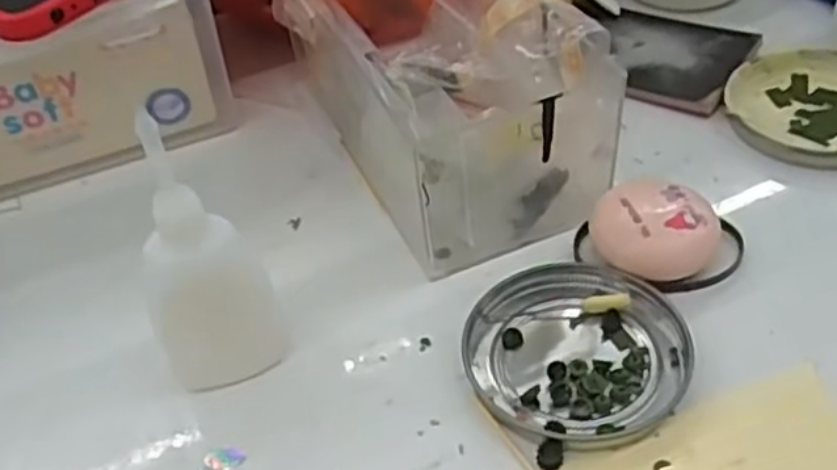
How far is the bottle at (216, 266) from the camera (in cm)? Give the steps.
Edges: (143, 107), (229, 385)
True size: about 10.0 cm
Size in the image = sqrt((229 - 143)^2 + (385 - 107)^2) = 291 px
Focal length: about 890 px
Depth = focal length * true size / size in the image = 890 * 10.0 / 291 = 30.6 cm
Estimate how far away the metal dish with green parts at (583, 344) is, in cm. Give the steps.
Edges: (461, 355), (694, 355)
True size: about 8.5 cm
Size in the image = 694 - 461 = 233 px
Depth = focal length * true size / size in the image = 890 * 8.5 / 233 = 32.5 cm
